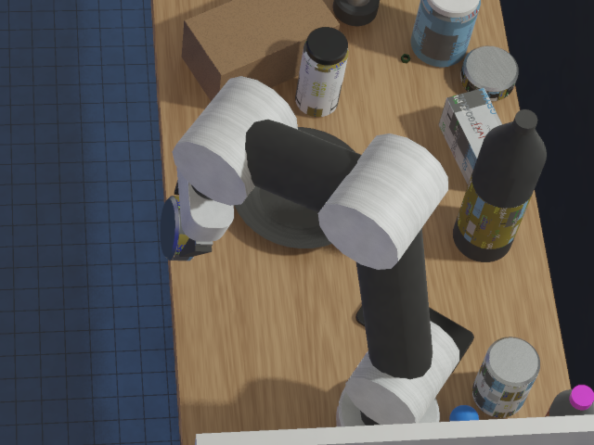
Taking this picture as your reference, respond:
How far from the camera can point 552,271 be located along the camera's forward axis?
349.0 cm

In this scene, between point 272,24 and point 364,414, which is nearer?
point 364,414

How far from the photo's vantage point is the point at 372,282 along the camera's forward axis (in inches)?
83.20

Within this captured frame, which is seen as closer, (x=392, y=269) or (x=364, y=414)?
(x=392, y=269)

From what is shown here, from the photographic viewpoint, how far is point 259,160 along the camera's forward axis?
82.29 inches

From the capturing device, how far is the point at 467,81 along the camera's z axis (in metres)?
2.73

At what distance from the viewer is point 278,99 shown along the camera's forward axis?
2136mm

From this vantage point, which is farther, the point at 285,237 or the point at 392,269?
the point at 285,237

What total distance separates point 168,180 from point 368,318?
0.54m

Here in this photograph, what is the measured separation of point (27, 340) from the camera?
3501mm

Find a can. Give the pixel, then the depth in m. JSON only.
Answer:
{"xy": [506, 376], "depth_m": 2.396}

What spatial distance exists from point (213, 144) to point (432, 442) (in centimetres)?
42.3

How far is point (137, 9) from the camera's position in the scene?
154.36 inches

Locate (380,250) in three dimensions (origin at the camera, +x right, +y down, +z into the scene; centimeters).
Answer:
(9.3, 3.2, 201.5)

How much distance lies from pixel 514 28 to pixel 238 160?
1.74 m

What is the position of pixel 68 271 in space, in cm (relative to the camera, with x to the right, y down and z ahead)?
(-45.4, 9.7, 358.5)

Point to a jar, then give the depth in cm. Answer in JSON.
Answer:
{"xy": [321, 71], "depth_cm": 259.8}

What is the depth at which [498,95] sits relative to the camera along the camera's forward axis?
273.3cm

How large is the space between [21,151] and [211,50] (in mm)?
1172
